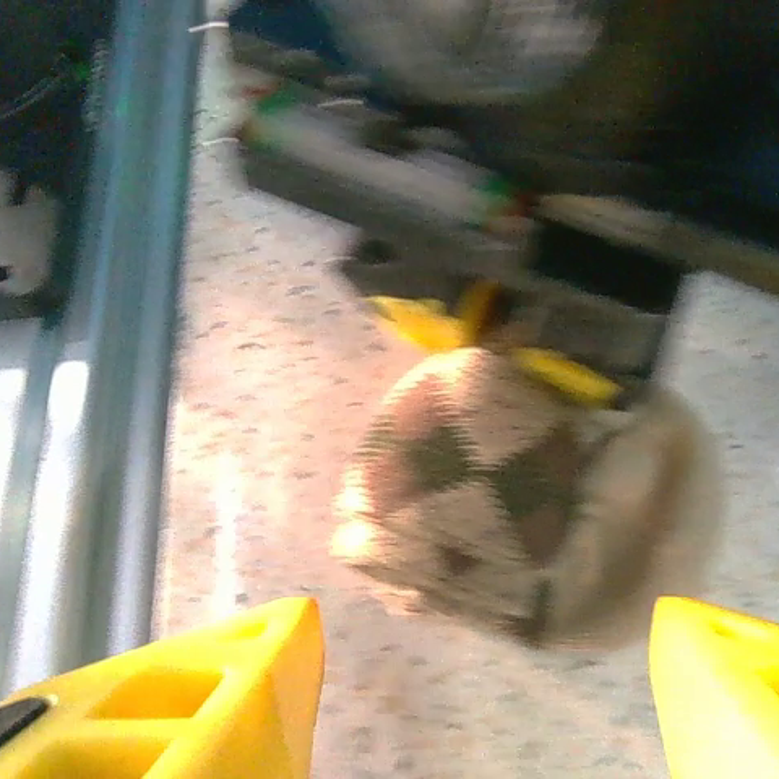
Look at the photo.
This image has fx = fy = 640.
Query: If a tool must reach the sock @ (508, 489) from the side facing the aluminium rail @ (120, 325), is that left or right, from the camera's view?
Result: left
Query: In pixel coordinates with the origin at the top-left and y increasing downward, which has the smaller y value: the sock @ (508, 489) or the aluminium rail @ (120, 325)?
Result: the aluminium rail
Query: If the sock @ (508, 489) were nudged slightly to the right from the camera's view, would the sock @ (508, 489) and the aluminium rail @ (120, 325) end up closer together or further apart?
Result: further apart
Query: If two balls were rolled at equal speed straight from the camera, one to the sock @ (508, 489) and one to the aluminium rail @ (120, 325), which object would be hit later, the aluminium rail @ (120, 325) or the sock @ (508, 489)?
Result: the aluminium rail
